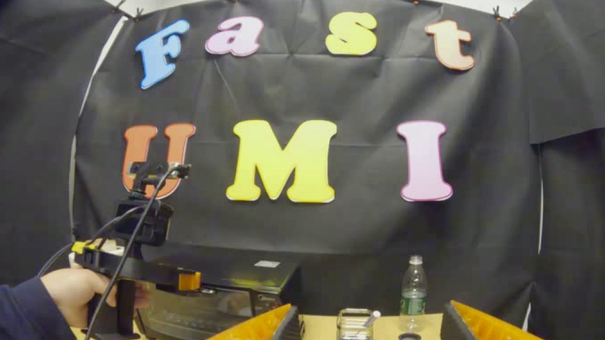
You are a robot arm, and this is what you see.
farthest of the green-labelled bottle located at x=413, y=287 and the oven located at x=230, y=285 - The green-labelled bottle
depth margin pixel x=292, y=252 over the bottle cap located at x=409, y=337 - 335mm
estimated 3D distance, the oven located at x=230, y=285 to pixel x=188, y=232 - 530mm
